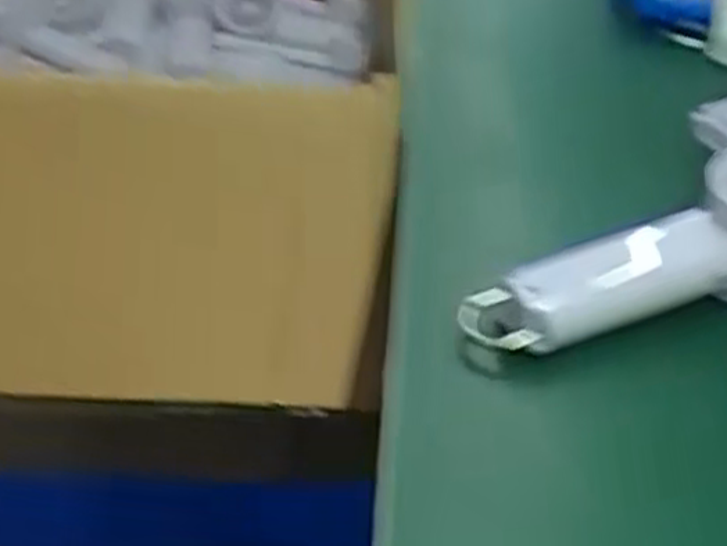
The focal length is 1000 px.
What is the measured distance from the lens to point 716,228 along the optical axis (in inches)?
18.79

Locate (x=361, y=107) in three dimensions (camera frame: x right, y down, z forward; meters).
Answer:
(-0.001, -0.105, 0.645)

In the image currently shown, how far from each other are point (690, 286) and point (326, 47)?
60.1 cm

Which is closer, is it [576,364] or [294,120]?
[576,364]

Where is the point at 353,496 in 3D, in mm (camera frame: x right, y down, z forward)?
(-9, 189, 846)

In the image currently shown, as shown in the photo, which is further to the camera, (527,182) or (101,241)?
(101,241)

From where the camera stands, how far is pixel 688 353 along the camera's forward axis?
0.462m

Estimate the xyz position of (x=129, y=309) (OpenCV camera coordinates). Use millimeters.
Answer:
(-245, 38, 1074)

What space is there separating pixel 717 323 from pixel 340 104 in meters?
0.288

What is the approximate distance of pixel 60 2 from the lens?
42.76 inches

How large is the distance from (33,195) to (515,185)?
46.2 cm

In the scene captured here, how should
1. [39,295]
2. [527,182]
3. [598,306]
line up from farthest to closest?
[39,295], [527,182], [598,306]

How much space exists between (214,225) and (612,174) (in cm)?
36.5

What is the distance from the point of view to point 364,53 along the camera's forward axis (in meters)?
0.976

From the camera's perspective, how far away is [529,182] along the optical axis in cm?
74.4

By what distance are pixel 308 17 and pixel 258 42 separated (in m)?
0.053

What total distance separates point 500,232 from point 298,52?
320 mm

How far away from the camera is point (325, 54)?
3.203 feet

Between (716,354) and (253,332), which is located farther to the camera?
(253,332)

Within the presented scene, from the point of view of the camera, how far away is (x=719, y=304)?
47.4 cm

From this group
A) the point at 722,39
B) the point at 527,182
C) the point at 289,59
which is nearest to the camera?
the point at 722,39

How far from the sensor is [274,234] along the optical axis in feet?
2.864

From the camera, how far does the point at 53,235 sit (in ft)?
3.268
